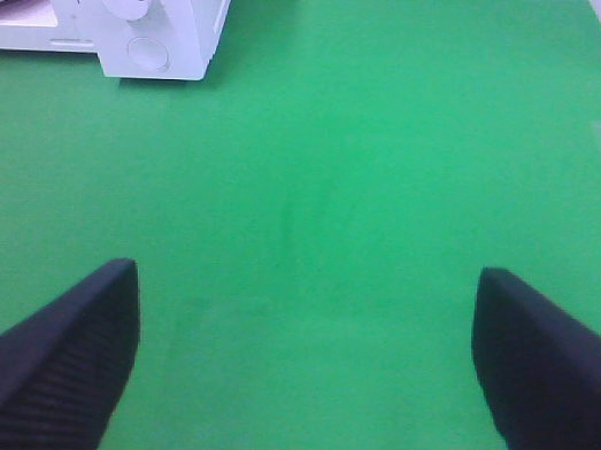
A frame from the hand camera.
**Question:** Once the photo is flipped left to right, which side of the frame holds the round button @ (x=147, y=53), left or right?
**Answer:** right

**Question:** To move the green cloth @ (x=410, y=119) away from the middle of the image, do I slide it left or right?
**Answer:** right

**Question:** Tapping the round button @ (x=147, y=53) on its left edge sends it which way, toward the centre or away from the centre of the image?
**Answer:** toward the centre

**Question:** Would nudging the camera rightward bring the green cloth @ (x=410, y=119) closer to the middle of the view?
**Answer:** yes

